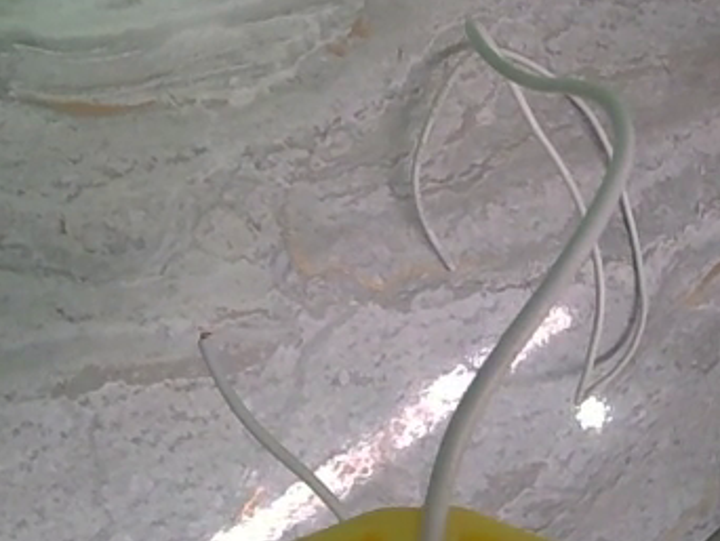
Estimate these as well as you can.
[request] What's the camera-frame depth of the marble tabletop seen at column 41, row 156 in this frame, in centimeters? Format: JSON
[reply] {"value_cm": 16.9}
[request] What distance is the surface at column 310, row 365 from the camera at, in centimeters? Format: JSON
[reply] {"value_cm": 19.0}
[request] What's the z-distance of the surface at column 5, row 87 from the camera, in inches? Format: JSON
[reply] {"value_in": 6.5}
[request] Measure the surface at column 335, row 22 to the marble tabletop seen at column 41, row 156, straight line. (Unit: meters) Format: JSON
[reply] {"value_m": 0.071}
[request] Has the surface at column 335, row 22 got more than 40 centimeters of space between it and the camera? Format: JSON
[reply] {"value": false}
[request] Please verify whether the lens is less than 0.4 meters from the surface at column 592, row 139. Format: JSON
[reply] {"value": true}
